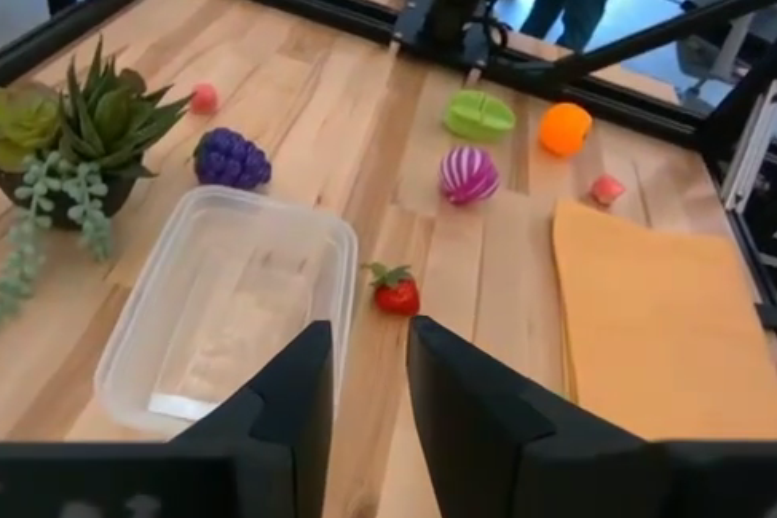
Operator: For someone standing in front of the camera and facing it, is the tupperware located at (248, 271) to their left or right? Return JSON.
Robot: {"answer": "right"}
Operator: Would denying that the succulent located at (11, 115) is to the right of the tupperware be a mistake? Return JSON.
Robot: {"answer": "no"}
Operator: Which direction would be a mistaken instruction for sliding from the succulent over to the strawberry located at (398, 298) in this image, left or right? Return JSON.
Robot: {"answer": "left"}
